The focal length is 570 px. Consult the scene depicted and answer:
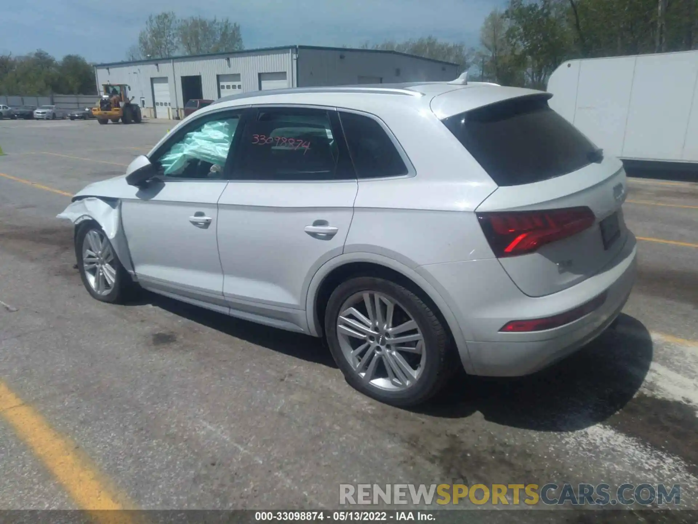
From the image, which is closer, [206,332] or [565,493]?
[565,493]

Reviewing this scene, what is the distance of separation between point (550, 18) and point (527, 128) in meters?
36.4

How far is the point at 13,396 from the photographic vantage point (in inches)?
141

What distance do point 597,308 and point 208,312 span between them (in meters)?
3.19

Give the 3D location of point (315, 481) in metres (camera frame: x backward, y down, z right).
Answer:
(-2.77, 1.06, -0.16)

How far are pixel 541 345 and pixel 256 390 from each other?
5.80ft

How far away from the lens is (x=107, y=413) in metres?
3.38

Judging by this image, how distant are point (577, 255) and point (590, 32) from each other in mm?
37743

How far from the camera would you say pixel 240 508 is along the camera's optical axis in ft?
8.58

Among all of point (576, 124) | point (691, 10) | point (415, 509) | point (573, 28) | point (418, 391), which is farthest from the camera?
point (573, 28)

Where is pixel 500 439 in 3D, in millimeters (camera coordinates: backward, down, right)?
(-3068, 951, 813)

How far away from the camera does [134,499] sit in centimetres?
269

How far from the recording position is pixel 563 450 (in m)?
2.96

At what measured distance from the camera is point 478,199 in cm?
282

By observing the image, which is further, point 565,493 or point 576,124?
point 576,124

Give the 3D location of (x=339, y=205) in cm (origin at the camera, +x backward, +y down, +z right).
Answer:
(-328, -33, -5)

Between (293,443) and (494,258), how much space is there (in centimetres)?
144

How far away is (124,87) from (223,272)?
168 feet

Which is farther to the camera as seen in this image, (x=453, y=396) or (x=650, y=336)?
(x=650, y=336)

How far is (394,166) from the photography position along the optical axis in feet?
10.5

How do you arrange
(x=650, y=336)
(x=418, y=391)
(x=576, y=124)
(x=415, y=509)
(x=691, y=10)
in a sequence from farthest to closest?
(x=691, y=10)
(x=576, y=124)
(x=650, y=336)
(x=418, y=391)
(x=415, y=509)

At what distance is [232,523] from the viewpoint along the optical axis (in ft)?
8.30

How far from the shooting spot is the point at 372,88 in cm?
353
